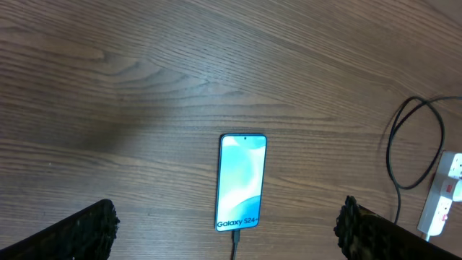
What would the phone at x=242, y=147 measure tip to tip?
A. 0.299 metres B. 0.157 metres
B
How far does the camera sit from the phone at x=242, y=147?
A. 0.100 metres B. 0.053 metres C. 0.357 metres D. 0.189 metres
C
